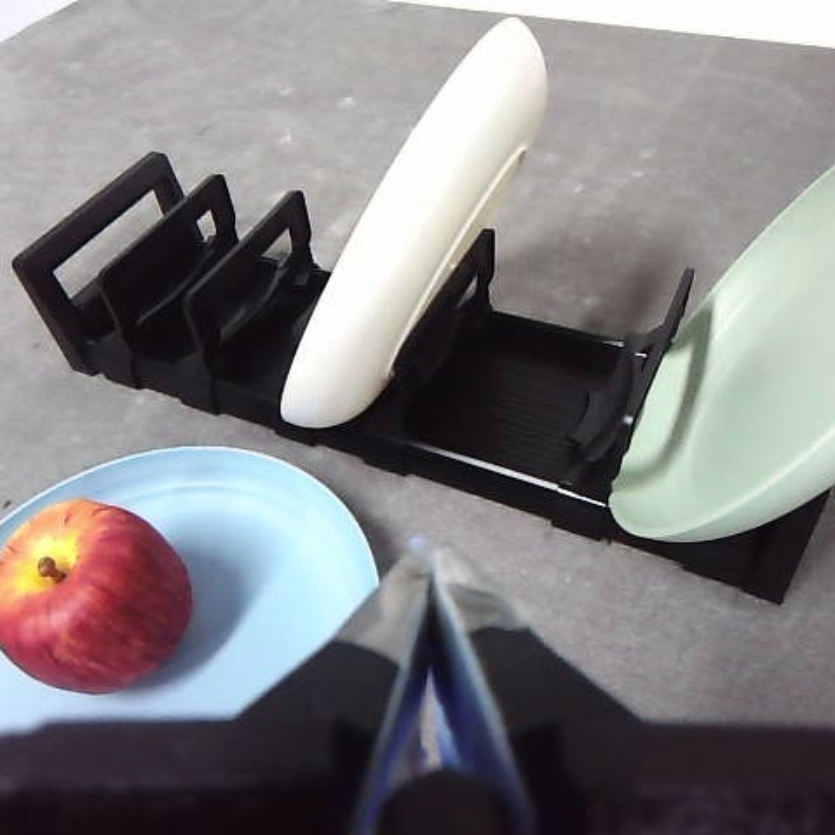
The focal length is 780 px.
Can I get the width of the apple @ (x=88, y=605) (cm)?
8

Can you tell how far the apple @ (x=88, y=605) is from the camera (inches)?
11

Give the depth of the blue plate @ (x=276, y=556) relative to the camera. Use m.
0.36

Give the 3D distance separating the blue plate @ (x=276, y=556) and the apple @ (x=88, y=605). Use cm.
9

